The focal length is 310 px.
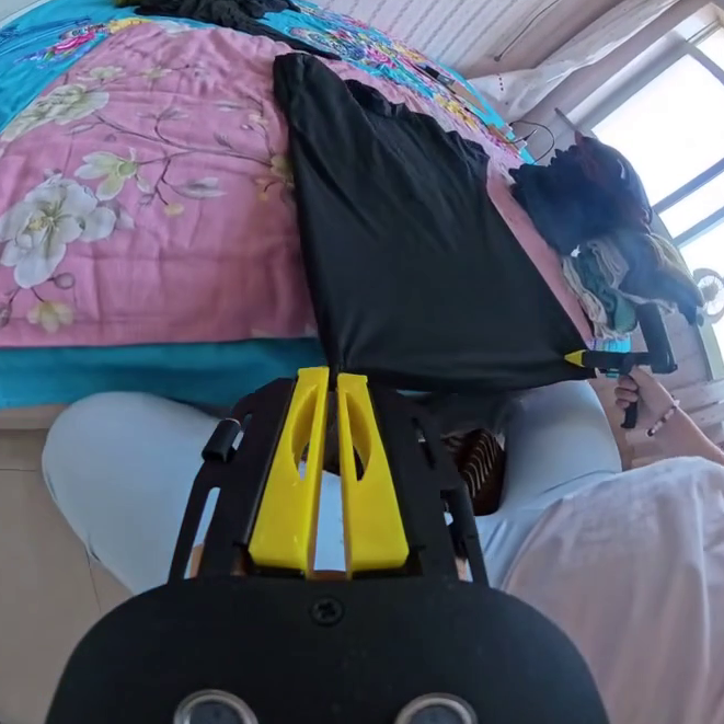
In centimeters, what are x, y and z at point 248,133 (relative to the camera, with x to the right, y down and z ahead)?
(-16.7, -35.1, 37.4)

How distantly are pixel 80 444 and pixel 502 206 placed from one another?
103.6 cm

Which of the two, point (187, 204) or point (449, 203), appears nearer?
point (187, 204)

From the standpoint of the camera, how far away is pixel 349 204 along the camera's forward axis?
0.417 m

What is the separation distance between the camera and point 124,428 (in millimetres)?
230

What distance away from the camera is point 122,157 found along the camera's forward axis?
25.8cm

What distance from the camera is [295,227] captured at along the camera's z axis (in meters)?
0.365

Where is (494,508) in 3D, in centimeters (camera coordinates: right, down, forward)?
(22.1, 23.8, 44.8)

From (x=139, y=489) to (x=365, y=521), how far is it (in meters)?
0.246

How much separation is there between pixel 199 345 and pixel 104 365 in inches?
4.22

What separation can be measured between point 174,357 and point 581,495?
0.562 m

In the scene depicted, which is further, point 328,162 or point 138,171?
point 328,162

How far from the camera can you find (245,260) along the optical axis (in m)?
0.317

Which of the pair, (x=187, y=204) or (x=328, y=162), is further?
(x=328, y=162)

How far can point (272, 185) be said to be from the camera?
371mm

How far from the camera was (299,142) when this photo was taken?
16.20 inches

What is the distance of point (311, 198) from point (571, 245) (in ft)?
3.090

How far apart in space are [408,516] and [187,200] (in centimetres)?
38.6

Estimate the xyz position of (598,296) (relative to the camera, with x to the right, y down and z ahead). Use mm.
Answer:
(767, -213, 820)

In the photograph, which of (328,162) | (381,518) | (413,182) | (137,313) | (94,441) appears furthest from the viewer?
(413,182)

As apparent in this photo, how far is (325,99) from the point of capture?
18.82 inches

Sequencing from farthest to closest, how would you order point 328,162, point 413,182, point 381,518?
point 413,182 > point 328,162 > point 381,518

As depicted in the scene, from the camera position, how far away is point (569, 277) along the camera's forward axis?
0.879 metres
